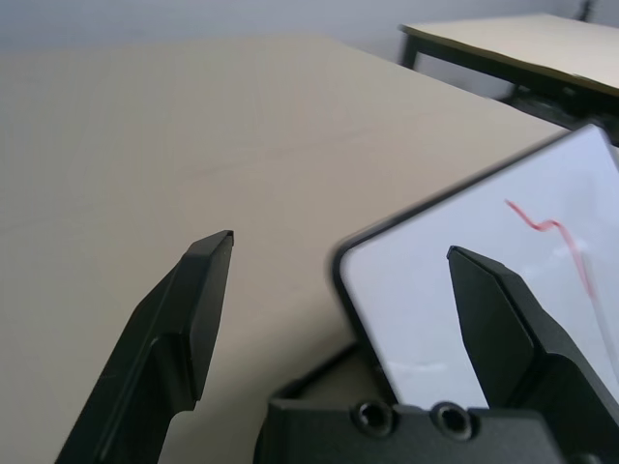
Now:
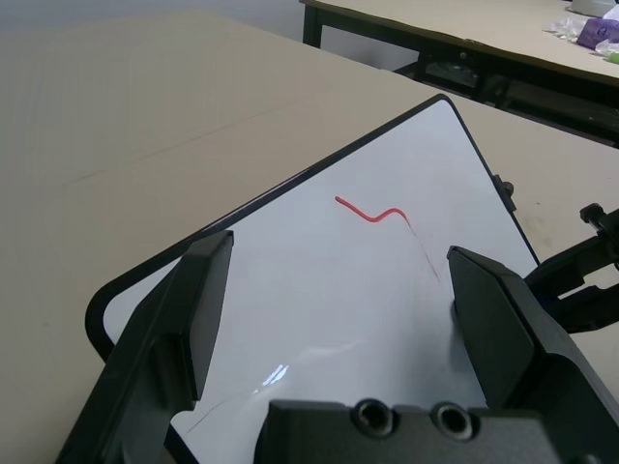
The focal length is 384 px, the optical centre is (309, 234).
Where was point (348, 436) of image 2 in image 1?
on the gripper
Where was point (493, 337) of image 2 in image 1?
on the gripper
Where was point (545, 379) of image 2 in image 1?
on the gripper
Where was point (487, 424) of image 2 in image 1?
on the gripper
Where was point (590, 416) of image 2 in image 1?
on the gripper
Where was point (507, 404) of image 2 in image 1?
on the gripper
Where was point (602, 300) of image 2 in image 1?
out of view
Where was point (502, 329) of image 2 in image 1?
on the gripper
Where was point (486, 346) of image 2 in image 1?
on the gripper
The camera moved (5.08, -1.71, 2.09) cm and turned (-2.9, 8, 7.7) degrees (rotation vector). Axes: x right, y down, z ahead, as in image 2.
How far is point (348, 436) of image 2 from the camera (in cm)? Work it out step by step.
Same point in image 1: it moves with the camera, so can't triangulate
Depth by eye: about 5.6 cm
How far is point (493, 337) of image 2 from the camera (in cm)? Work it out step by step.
Same point in image 1: it moves with the camera, so can't triangulate
Depth by eye: about 9.5 cm
